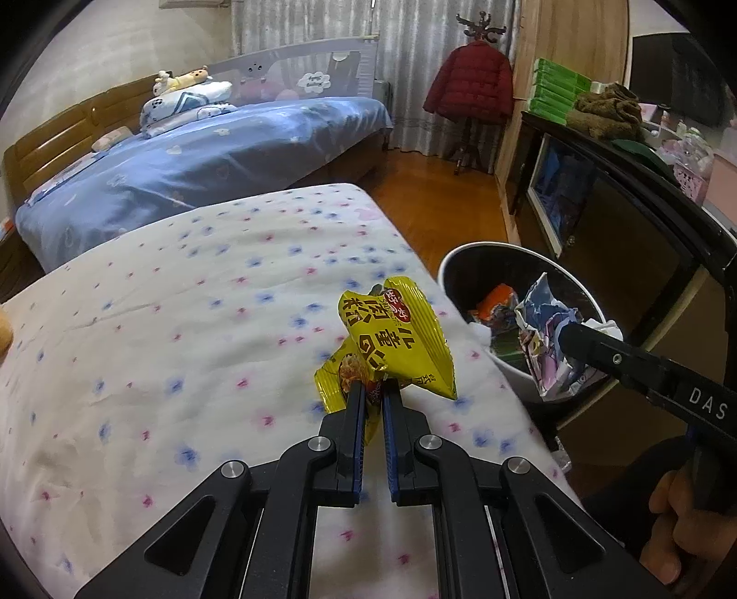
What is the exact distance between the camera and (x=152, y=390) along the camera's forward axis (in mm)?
141

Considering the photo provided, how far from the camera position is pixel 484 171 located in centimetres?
205.5

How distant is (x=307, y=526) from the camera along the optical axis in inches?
2.03

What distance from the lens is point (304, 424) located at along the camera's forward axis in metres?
0.14

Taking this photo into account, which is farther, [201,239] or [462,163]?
[462,163]

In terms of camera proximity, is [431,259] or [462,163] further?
[462,163]

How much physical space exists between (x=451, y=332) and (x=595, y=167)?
23.60 inches

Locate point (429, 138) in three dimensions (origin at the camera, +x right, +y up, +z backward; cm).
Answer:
(50.3, 155.7, -211.2)

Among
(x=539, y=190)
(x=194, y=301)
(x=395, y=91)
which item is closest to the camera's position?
(x=194, y=301)

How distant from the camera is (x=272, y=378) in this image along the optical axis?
0.519 feet

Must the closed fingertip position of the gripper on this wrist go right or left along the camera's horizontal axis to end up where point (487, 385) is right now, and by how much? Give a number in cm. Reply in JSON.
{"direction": "right", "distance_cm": 7.2}

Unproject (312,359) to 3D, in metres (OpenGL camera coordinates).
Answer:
(-0.036, -0.026, -0.169)

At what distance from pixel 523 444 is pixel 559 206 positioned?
0.86 metres

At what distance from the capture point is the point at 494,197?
5.454 ft

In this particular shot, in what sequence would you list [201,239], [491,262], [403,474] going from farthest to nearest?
1. [491,262]
2. [201,239]
3. [403,474]

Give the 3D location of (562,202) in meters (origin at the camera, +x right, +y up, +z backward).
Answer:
(0.582, 0.349, -0.681)

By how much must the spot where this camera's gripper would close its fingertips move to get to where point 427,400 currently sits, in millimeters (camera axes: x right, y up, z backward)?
(32, -13, -26)

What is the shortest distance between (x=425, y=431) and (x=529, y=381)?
0.472 ft

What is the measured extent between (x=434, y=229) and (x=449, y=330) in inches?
46.16

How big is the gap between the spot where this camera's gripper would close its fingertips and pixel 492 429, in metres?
0.08

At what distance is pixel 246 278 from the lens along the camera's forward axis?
21.6cm

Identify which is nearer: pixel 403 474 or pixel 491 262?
pixel 403 474

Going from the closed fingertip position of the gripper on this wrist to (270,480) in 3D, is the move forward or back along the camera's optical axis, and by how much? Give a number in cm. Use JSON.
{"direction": "back", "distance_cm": 6.3}

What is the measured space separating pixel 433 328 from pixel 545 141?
1.21 m

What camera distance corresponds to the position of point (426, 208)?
140.9 centimetres

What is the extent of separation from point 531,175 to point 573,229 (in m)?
0.66

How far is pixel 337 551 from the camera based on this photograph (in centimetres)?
9.7
